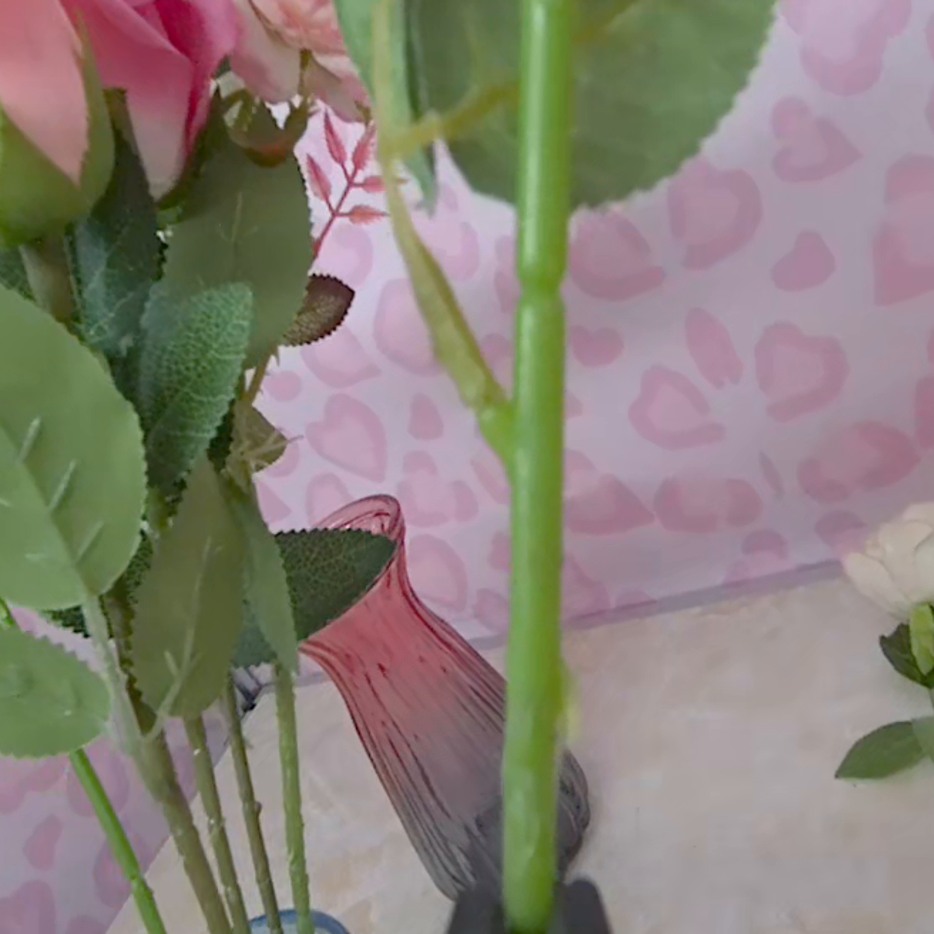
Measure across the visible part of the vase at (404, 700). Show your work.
Physical size ≈ 7.7 cm
Endpoints: (354, 728), (483, 657)
Size in pixels = sqrt((483 - 354)^2 + (728 - 657)^2) = 147 px
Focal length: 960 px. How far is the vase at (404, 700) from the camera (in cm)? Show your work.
Depth = focal length * physical size / size in pixels = 960 * 7.7 / 147 = 50.3 cm
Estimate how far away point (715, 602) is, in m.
0.665
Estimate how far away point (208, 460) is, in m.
0.209
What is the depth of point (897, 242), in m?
0.541
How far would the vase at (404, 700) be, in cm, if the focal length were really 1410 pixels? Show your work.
Depth = focal length * physical size / size in pixels = 1410 * 7.7 / 147 = 73.9 cm
